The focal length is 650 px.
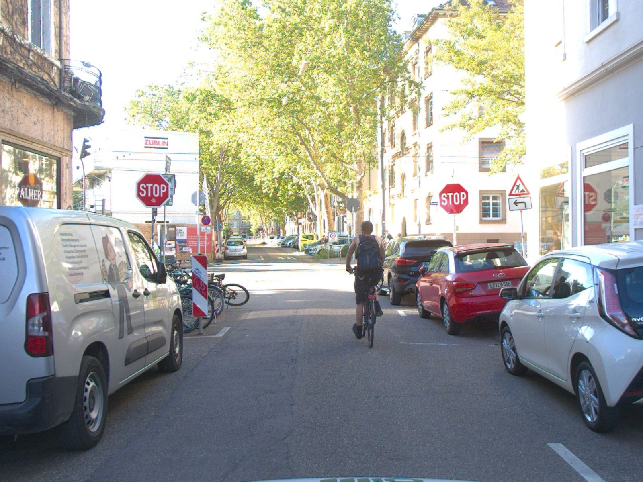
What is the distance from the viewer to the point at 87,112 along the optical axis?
15.9 meters

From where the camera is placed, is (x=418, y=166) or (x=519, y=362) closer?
(x=519, y=362)

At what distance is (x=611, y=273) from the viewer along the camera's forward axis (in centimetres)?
530

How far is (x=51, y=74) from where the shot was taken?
14867 mm

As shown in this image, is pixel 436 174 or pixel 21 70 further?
pixel 436 174

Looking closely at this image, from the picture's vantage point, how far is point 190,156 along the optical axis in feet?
154

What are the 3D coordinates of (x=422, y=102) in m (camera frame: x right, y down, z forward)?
(7.11, -9.25, 45.16)

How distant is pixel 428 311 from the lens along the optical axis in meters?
13.3

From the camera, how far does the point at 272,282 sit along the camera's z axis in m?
23.7

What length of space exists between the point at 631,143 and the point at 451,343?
5202 millimetres

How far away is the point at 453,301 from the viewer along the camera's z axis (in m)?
10.8

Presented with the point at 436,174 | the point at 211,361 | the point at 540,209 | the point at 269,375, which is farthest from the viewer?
the point at 436,174

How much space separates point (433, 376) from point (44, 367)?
4.41 metres

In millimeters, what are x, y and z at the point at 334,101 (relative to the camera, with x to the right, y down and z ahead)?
(757, -7505, 36445)

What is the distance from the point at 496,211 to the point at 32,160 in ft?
107

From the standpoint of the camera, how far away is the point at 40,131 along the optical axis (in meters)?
14.1

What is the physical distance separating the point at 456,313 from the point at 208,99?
119 feet

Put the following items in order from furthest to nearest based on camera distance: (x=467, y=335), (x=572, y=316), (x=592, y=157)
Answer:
1. (x=592, y=157)
2. (x=467, y=335)
3. (x=572, y=316)

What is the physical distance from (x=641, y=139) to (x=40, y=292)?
10.6 meters

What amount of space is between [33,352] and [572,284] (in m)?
4.65

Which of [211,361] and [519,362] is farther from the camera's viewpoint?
[211,361]

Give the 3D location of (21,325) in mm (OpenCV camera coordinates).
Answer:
(-1980, 534, 4339)

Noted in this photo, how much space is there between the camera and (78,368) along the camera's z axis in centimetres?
470
